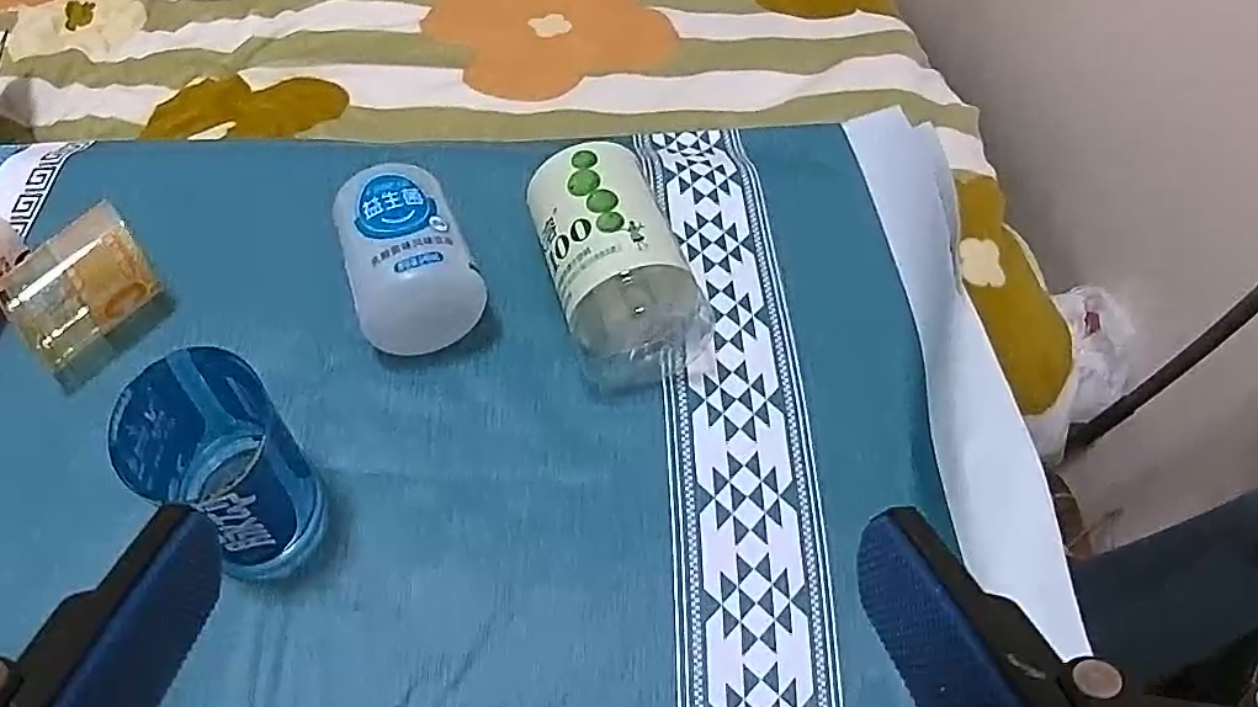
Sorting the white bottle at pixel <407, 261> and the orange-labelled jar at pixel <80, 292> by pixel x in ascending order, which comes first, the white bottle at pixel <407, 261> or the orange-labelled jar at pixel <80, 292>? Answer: The orange-labelled jar.
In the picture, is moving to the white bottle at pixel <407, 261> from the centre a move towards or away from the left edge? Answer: Towards.
